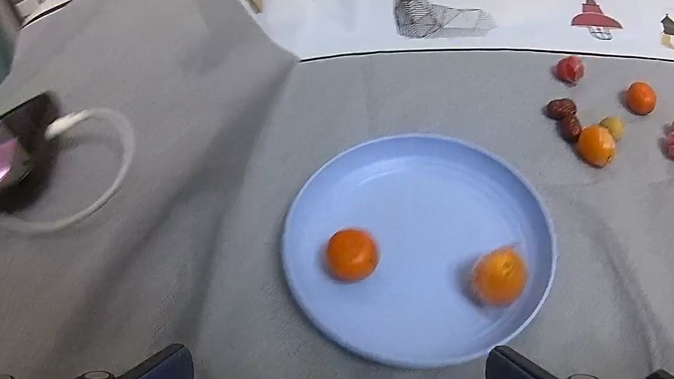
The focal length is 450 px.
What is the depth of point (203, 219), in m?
0.303
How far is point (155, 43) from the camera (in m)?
0.294
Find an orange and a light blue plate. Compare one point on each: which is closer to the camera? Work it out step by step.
Orange: at (350, 252), depth ≈ 31.1 cm
Light blue plate: at (437, 204), depth ≈ 35.7 cm
Compare the depths: 31.1 < 35.7
Closer to the camera: orange
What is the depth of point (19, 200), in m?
0.188
